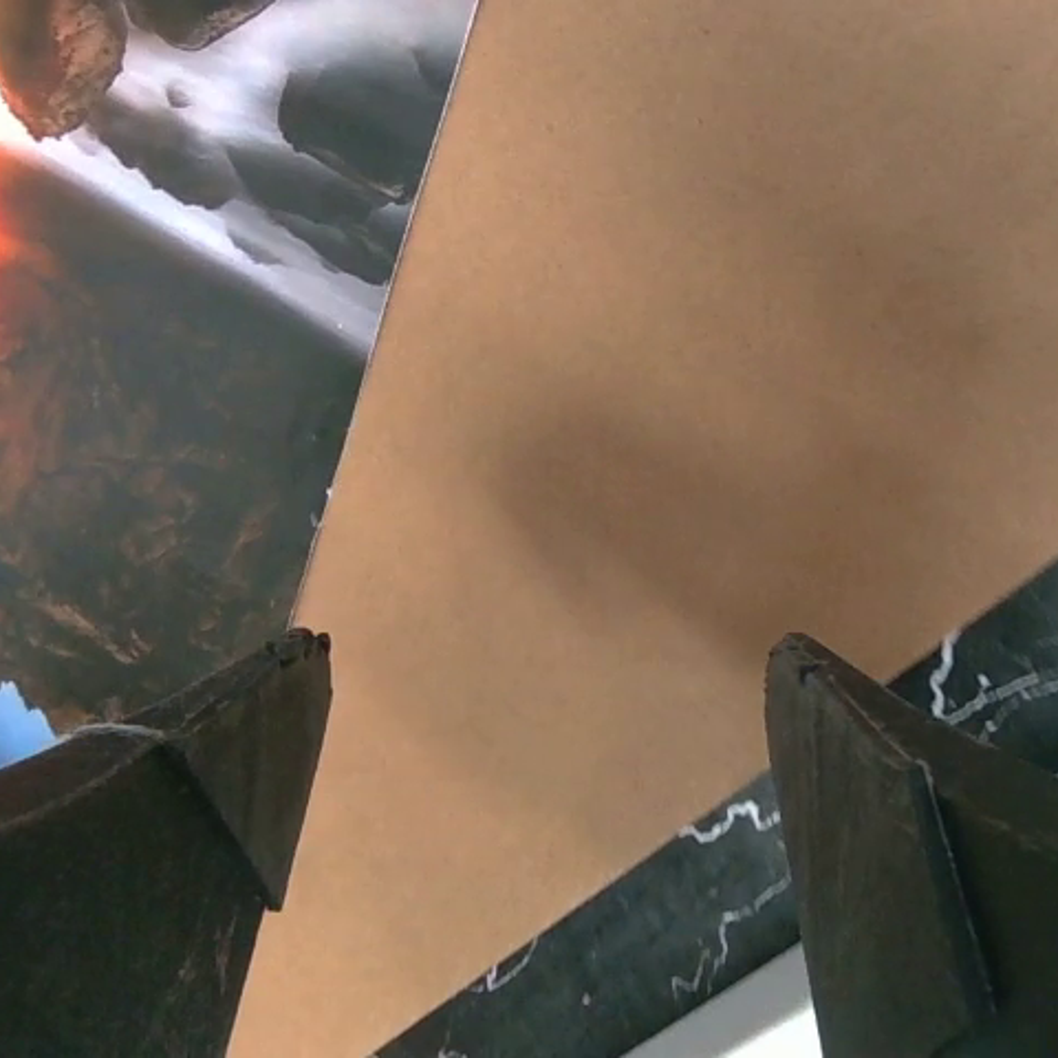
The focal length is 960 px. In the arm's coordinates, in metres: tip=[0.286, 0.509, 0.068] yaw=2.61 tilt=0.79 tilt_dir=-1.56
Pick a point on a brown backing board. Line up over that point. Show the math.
Brown backing board: pixel (871, 265)
Going straight down, the gripper lands at: (642, 589)
Offset right in the image ≈ 0.040 m
Offset up in the image ≈ 0.058 m
Image right, in the arm's axes = (cos(yaw), sin(yaw)) = (cos(2.61), sin(2.61)) = (-0.862, 0.507)
Image up, in the arm's axes = (-sin(yaw), cos(yaw)) = (-0.507, -0.862)
Move = offset right * image right + offset up * image up = 0.040 * (-0.862, 0.507) + 0.058 * (-0.507, -0.862) = (-0.064, -0.030) m
Goal = tip + move = (0.286, 0.509) + (-0.064, -0.030) = (0.222, 0.479) m
Distance to move = sqrt((-0.064)^2 + (-0.030)^2) = 0.071 m
Lined up before moving (within 0.02 m)? 0.071 >= 0.02, so no
